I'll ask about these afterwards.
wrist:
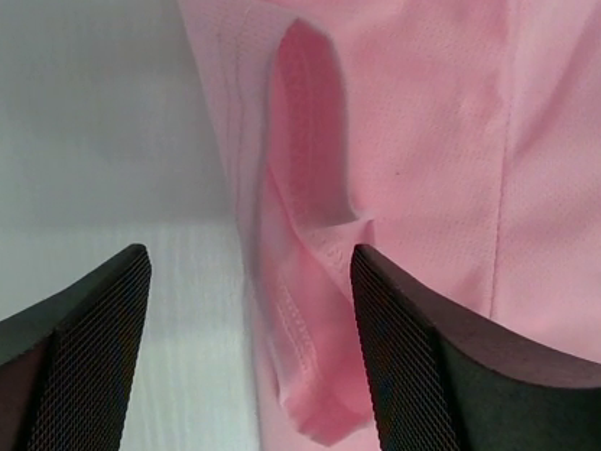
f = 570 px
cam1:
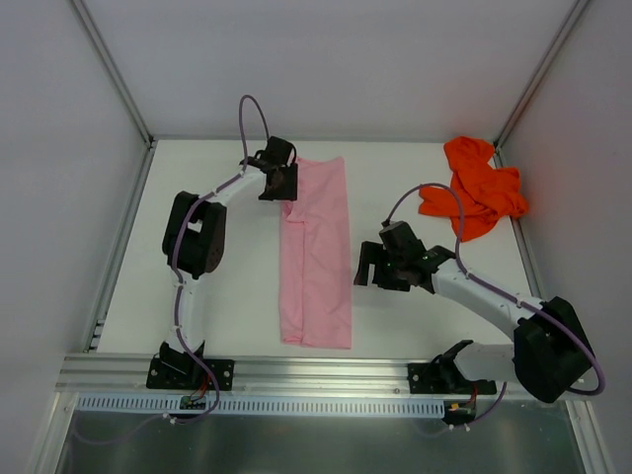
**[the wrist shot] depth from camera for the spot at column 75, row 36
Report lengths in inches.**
5.8

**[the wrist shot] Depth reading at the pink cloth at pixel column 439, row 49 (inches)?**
6.1

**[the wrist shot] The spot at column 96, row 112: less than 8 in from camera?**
yes

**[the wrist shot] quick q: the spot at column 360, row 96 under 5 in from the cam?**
no

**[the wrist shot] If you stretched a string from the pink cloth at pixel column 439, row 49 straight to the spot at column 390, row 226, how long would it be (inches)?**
2.1

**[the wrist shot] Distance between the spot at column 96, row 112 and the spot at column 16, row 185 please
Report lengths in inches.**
1.3

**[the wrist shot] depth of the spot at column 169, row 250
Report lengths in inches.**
6.8

